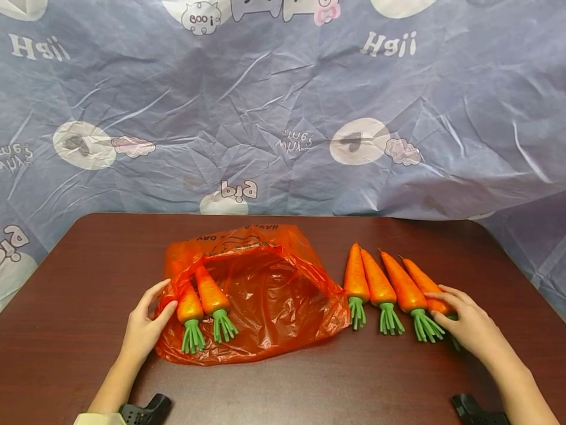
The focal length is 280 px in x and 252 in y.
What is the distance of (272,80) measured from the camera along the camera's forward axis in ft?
1.77

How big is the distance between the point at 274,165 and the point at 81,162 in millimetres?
462

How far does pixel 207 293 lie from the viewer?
0.48 metres

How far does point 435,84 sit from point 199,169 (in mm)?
519

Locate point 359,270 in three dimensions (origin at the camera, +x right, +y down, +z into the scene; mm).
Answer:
(143, 123, 547)

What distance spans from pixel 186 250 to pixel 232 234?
0.10 m

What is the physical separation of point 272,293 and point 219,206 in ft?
1.12

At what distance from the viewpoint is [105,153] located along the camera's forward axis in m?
0.61

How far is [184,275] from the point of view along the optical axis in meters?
0.45

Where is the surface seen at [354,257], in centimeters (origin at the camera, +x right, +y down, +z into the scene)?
(14.3, 10.1, 57.9)

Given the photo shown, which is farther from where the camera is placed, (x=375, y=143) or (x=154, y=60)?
(x=375, y=143)

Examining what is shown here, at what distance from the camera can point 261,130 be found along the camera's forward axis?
2.016 feet

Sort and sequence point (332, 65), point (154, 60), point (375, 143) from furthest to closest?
1. point (375, 143)
2. point (332, 65)
3. point (154, 60)

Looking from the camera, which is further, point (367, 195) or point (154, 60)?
point (367, 195)

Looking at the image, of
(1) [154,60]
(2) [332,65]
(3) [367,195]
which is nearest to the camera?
(1) [154,60]

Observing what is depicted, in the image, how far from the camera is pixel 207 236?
22.40 inches

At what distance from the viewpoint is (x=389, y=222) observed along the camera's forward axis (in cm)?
75.6

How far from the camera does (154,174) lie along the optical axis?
674 millimetres

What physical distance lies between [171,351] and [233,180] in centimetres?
43.9

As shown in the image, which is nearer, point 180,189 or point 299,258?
point 299,258

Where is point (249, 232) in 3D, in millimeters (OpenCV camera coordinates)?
(-70, 47, 570)

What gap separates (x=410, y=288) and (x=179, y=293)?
399 mm

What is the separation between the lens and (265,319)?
0.49 metres
